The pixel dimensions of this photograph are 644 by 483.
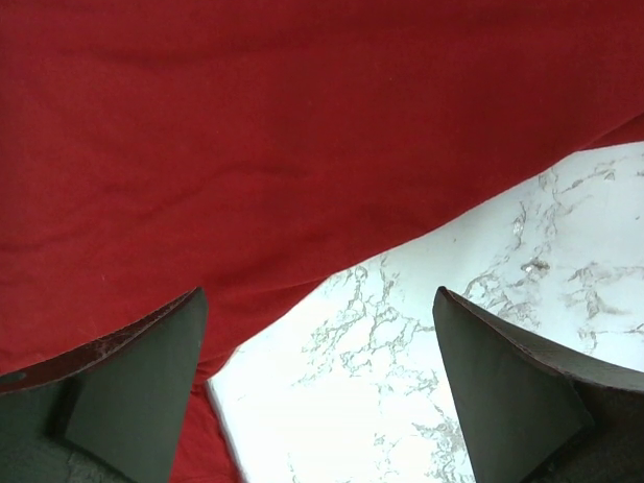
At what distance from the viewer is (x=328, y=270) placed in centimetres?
23.4

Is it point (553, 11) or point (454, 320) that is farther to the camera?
point (553, 11)

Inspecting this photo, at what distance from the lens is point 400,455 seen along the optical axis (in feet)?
0.837

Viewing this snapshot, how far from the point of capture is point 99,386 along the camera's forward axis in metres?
0.080

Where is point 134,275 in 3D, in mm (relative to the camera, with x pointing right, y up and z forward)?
(-135, -25, 292)

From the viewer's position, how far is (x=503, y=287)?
0.215 meters

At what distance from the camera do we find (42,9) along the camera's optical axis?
0.905ft

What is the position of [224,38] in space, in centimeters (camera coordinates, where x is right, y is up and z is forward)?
(-5.6, 11.7, 23.3)

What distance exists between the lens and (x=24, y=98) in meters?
0.297

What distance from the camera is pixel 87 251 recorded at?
30.4 centimetres

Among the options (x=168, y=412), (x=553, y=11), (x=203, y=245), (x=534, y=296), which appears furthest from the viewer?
(x=203, y=245)

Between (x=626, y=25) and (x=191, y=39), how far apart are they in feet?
0.721

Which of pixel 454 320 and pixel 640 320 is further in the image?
pixel 640 320

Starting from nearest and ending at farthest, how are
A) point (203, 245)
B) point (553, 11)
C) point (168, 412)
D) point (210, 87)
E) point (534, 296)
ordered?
point (168, 412) → point (553, 11) → point (534, 296) → point (210, 87) → point (203, 245)

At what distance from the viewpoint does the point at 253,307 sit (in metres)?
0.260

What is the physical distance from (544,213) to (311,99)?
134mm

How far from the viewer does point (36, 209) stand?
31.5 centimetres

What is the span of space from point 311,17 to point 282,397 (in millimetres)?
233

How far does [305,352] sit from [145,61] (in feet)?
0.687

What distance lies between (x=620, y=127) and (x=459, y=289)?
0.104 m

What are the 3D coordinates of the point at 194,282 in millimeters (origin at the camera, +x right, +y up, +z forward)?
(-85, -27, 274)

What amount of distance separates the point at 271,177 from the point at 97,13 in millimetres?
160
